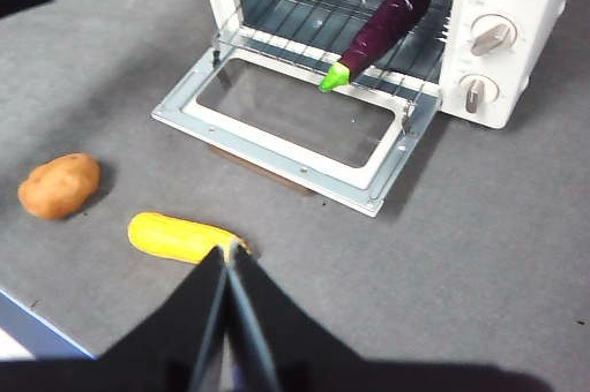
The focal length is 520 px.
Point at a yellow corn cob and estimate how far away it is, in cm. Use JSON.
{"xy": [179, 234], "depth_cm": 53.3}
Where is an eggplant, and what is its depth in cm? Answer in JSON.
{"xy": [376, 35], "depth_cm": 53.3}
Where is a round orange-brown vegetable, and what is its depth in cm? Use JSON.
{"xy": [59, 186], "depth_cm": 58.4}
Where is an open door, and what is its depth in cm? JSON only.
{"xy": [296, 118], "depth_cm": 64.0}
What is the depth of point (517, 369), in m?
0.444
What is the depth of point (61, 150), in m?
0.681
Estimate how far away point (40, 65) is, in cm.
78.1
